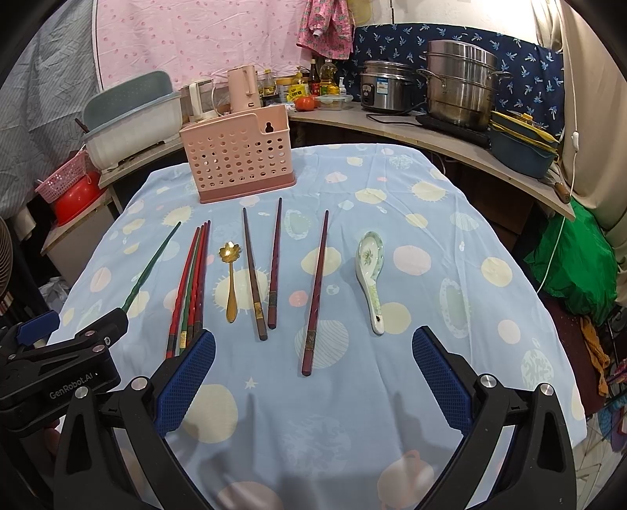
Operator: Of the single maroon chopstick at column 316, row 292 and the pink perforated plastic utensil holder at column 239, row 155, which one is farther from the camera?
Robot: The pink perforated plastic utensil holder
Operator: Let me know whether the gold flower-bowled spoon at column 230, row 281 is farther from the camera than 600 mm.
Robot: No
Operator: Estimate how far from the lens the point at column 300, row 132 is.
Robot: 1032 mm
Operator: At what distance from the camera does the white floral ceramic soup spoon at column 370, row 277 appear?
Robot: 250 mm
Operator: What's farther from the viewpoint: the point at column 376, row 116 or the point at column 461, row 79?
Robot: The point at column 376, row 116
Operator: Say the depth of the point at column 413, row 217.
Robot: 326 mm
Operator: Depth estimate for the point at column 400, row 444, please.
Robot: 130 mm
